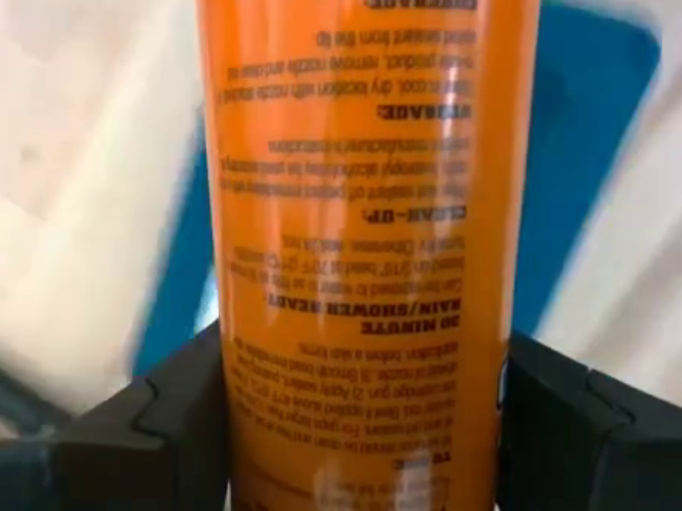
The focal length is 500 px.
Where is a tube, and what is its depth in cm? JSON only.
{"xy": [370, 50], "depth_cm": 5.8}
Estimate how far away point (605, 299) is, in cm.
29.1
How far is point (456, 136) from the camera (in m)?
0.061
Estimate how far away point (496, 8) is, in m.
0.060
